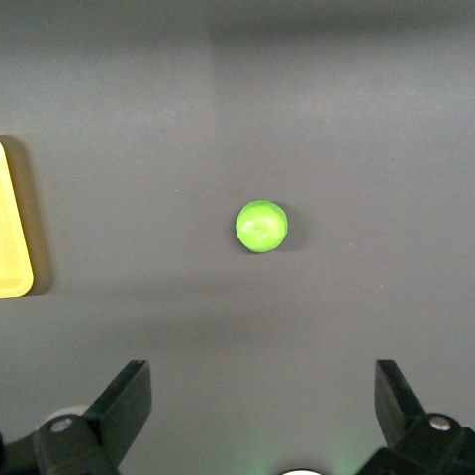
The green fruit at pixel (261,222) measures 7.5 cm across.
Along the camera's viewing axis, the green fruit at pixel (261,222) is 54.4 cm out.
